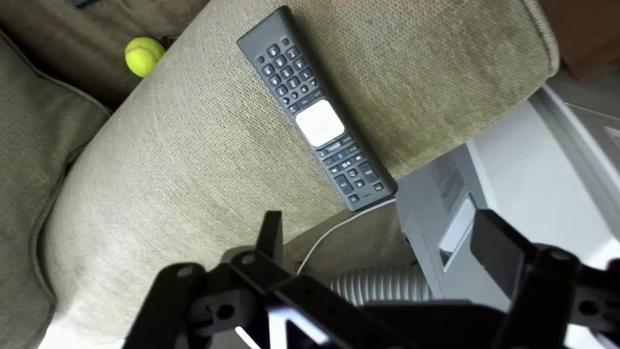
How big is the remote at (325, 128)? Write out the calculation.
Real size ≈ 18.1 cm
Edges: (260, 22), (372, 203)
Size in the image = √((372 − 260)² + (203 − 22)²) = 213 px
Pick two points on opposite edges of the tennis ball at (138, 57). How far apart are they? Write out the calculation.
Real size ≈ 6.0 cm
Edges: (130, 69), (153, 39)
Size in the image = √((153 − 130)² + (69 − 39)²) = 38 px
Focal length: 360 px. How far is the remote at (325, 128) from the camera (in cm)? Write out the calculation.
Distance from the camera = focal length × real size ÷ size in the image = 360 × 18.1 ÷ 213 = 30.6 cm
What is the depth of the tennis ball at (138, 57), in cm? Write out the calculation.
Distance from the camera = focal length × real size ÷ size in the image = 360 × 6.0 ÷ 38 = 56.8 cm
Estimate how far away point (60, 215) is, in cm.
50.2
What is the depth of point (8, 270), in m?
0.491
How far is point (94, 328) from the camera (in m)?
0.546
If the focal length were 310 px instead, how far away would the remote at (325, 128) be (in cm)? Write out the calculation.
Distance from the camera = focal length × real size ÷ size in the image = 310 × 18.1 ÷ 213 = 26.3 cm
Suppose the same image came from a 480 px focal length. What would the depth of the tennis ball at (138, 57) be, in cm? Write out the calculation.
Distance from the camera = focal length × real size ÷ size in the image = 480 × 6.0 ÷ 38 = 75.8 cm
